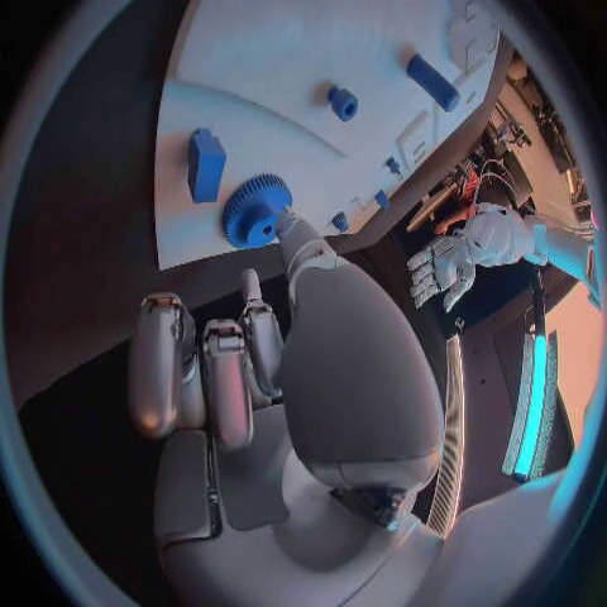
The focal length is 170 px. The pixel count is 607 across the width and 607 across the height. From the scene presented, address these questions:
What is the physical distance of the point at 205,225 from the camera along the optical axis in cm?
11.5

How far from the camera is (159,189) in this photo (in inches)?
2.68

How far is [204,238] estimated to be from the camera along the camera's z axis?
0.409 ft

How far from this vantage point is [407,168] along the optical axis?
22.9 centimetres

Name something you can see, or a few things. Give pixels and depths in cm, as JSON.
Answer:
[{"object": "adjacent blue block", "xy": [206, 163], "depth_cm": 5.6}]

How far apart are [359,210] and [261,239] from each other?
0.732 feet

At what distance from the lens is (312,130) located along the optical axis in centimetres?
8.6

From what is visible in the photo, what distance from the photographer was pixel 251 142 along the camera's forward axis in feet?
0.27

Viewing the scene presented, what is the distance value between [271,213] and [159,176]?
79mm

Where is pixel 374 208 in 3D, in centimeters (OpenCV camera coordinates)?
(15.9, -16.0, 31.5)

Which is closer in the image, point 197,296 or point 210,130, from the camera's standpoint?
point 210,130

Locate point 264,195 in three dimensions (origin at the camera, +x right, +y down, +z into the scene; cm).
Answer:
(-2.5, -6.3, 11.3)

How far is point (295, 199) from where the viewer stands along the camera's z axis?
0.516ft

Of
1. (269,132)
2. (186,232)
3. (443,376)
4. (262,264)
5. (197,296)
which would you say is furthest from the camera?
(443,376)

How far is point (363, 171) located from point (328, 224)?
3.55 inches

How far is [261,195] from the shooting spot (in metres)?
0.11

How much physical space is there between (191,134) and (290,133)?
2.42 inches

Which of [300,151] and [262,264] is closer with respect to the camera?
[300,151]
